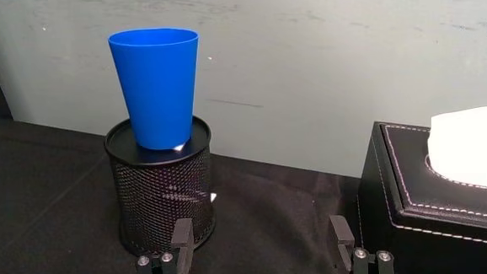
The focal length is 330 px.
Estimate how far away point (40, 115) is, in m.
0.870
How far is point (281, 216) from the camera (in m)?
0.322
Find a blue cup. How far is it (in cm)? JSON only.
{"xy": [155, 59], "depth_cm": 21.0}
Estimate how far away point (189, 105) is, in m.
0.245
